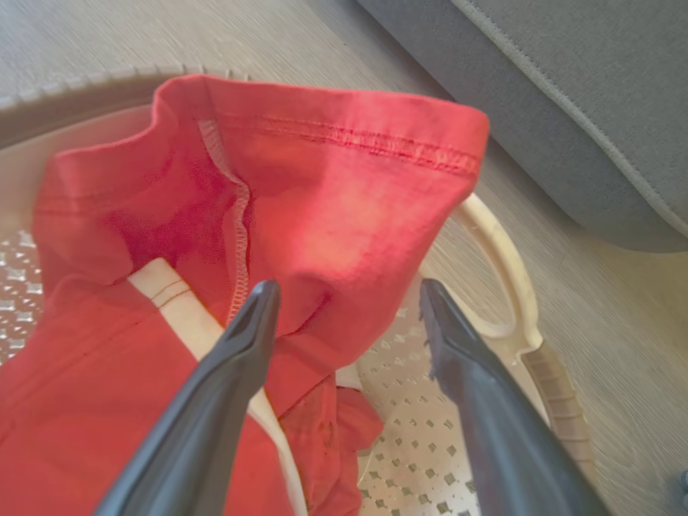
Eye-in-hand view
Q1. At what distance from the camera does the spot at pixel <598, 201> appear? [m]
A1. 0.290 metres

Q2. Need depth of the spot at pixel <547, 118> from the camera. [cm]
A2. 27.7 centimetres

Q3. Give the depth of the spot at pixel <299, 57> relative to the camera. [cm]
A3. 38.1 centimetres

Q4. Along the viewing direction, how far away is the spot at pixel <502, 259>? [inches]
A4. 4.4 inches

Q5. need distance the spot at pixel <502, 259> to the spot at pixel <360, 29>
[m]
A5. 0.419 metres

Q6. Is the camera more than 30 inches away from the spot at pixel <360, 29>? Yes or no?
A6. no

